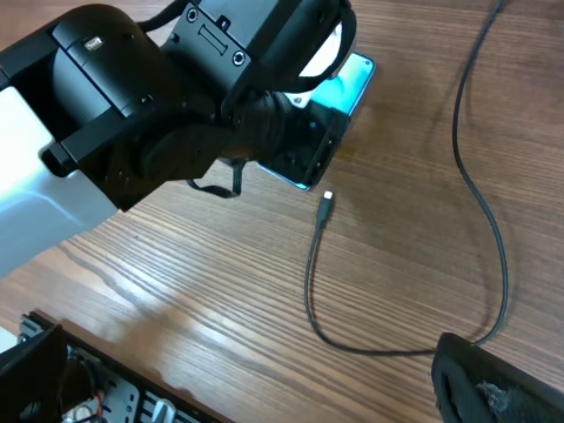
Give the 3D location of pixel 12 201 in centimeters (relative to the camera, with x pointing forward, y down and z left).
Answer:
(13.1, -0.4, 9.9)

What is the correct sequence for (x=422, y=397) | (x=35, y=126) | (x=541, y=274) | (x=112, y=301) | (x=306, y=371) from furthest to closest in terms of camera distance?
(x=112, y=301), (x=306, y=371), (x=422, y=397), (x=541, y=274), (x=35, y=126)

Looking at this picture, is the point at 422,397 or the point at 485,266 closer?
the point at 485,266

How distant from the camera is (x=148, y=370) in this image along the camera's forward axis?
502 millimetres

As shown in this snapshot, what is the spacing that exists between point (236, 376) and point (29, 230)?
36.9 cm

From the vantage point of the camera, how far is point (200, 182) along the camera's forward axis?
0.459 metres

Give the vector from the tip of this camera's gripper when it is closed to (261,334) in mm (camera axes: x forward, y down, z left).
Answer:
(349, 108, 16)

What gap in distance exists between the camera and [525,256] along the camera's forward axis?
0.355m

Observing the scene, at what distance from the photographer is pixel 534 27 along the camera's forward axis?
1.129 feet

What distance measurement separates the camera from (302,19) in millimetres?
192

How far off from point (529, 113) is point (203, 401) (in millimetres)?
470

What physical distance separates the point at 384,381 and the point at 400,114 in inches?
10.63

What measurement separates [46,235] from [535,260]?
38.0cm

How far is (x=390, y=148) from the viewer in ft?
1.267

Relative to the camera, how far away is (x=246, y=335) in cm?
45.0

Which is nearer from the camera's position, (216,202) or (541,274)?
(541,274)

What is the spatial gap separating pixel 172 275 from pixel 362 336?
24.1cm

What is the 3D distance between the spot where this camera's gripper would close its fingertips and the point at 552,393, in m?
0.060

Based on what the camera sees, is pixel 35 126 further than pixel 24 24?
No

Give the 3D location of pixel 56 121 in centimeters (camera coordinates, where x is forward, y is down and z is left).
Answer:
(14.8, -3.7, 9.2)

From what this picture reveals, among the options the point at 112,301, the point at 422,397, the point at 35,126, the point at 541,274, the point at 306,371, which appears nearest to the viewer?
the point at 35,126

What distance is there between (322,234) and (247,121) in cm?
21.4

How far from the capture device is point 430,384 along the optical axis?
0.387m

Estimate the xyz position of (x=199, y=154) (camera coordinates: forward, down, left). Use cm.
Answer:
(18.3, -2.8, 4.0)

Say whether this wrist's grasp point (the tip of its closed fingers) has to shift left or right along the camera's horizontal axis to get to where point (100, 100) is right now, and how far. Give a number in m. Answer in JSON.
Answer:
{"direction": "left", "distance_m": 0.063}

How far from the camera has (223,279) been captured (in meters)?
0.455

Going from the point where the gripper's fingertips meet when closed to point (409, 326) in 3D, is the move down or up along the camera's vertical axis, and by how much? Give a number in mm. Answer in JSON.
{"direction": "down", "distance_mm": 79}
